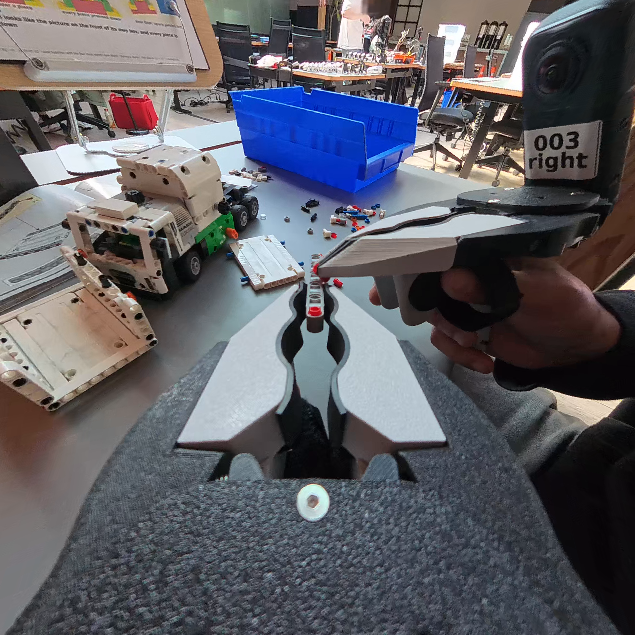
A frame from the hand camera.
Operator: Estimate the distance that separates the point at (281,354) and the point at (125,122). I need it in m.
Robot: Just about 4.494 m.
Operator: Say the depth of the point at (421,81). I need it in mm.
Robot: 4585 mm, roughly.
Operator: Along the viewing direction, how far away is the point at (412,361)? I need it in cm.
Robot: Approximately 8.7 cm.
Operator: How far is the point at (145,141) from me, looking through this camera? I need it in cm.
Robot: Approximately 54.8 cm.
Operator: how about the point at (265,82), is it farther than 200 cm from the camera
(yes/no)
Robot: yes
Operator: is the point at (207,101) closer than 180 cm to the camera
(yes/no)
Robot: no
